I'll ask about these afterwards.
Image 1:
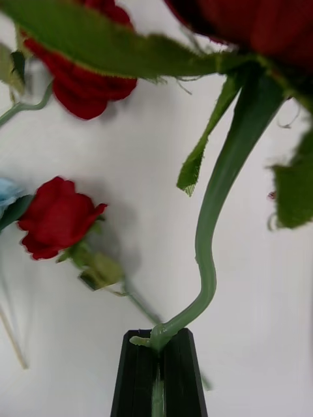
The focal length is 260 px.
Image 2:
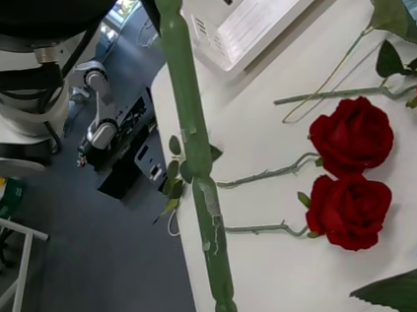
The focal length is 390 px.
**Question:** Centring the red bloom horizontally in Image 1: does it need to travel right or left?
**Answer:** Right

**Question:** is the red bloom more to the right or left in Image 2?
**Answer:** Right

